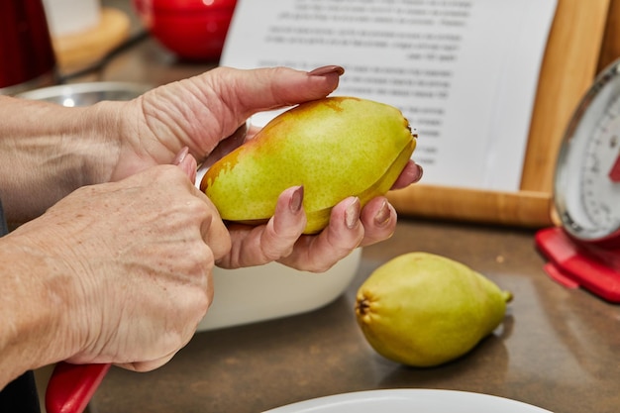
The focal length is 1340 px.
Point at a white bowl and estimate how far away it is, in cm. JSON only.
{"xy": [273, 292], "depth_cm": 85.2}
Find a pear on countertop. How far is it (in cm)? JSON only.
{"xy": [427, 308], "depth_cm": 77.5}
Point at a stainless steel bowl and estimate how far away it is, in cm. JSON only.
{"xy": [86, 92], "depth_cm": 109.3}
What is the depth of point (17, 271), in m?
0.631
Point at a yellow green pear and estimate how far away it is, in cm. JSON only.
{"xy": [313, 160], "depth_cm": 70.8}
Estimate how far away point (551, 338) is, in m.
0.841
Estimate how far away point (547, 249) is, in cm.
93.1
